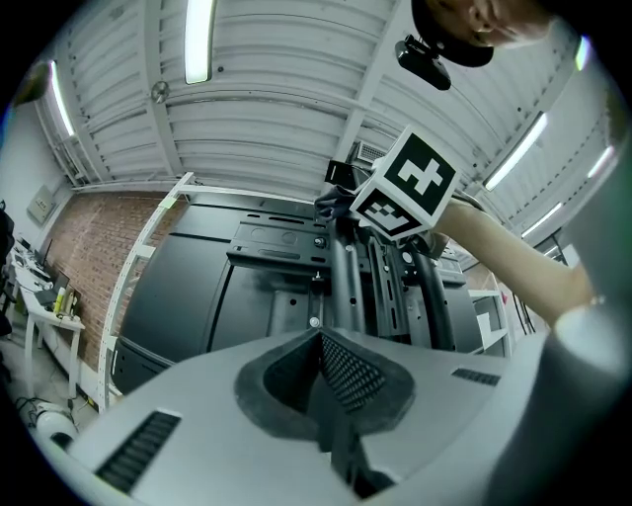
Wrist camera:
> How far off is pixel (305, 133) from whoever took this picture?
Looks like 1278 mm.
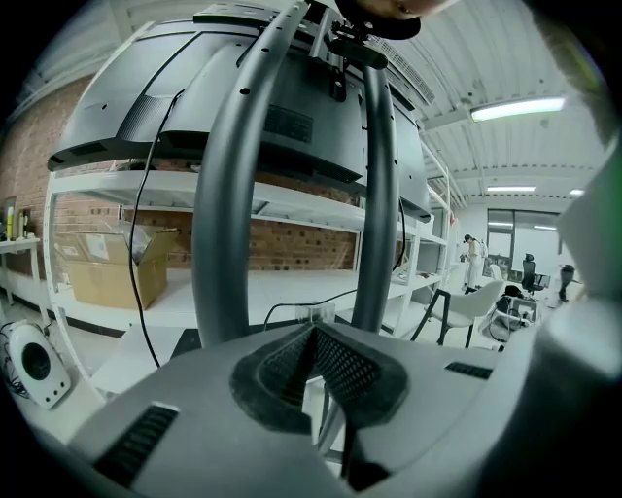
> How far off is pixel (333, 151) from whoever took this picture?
Looks like 221 mm.
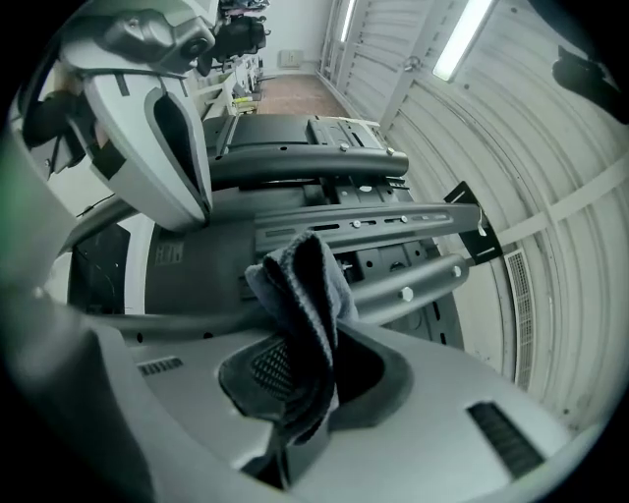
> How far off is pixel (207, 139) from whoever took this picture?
Looks like 307 mm.
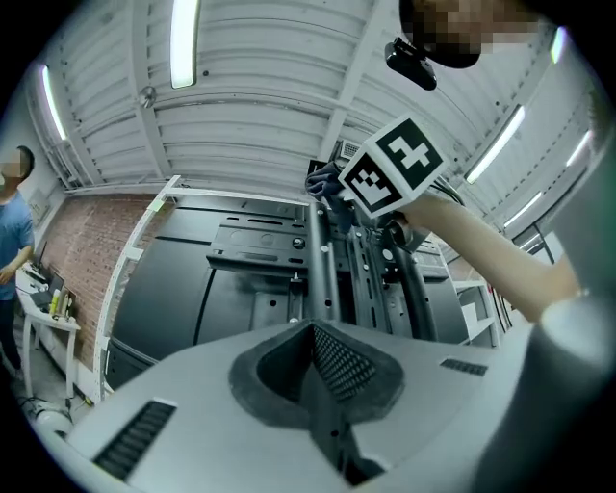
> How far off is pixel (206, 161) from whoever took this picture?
Looks like 1477 mm.
